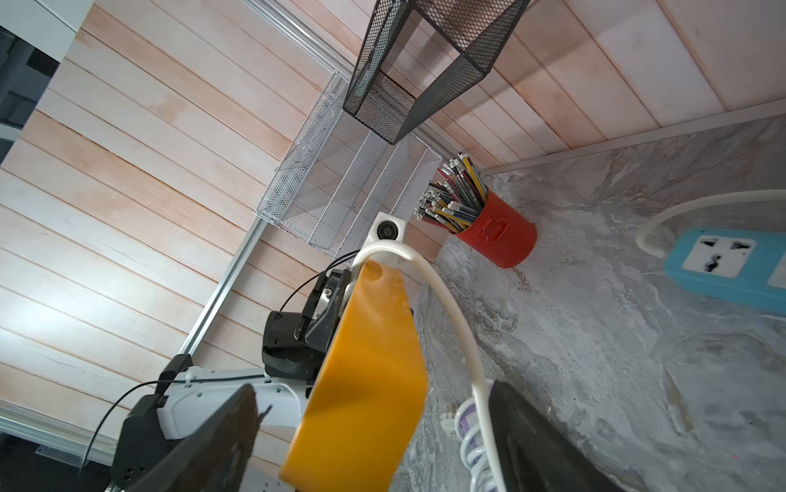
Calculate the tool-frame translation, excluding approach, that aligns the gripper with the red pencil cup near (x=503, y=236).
Right 20.1 cm, down 10.2 cm

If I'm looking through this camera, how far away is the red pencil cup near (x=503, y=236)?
Approximately 44.4 cm

